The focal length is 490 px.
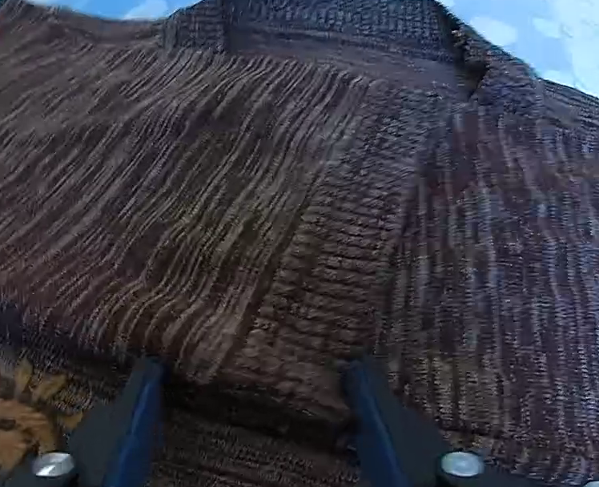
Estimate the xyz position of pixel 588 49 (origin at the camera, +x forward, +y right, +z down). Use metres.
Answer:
(0.265, 0.193, -0.125)

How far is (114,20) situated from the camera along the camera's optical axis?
258 mm

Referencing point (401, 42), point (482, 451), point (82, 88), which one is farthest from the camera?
point (401, 42)

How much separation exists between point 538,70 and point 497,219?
13.9 centimetres

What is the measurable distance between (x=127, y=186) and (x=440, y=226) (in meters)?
0.104

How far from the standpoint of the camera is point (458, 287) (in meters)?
0.133

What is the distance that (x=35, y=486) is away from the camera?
6.2 cm

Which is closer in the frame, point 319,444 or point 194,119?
point 319,444

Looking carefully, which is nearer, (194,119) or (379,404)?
(379,404)

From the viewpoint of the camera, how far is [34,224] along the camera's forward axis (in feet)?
0.488

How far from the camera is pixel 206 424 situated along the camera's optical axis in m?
0.110

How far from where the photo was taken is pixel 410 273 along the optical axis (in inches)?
5.31

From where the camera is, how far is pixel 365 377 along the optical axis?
0.103 meters

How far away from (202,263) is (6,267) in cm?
6.5

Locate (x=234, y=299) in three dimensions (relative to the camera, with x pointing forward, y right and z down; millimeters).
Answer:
(128, -17, 15)

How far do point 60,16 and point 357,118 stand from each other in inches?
7.96

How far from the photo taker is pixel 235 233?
144 millimetres

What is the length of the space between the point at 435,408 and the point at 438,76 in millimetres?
160

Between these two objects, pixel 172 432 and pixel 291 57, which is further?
pixel 291 57

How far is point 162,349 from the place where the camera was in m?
0.114

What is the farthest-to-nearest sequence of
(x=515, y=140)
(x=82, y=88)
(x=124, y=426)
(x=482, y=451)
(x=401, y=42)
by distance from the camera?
(x=401, y=42) → (x=82, y=88) → (x=515, y=140) → (x=482, y=451) → (x=124, y=426)

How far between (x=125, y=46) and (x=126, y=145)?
9.1cm

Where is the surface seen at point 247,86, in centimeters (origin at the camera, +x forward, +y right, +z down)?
(18.7, -2.0, -6.2)
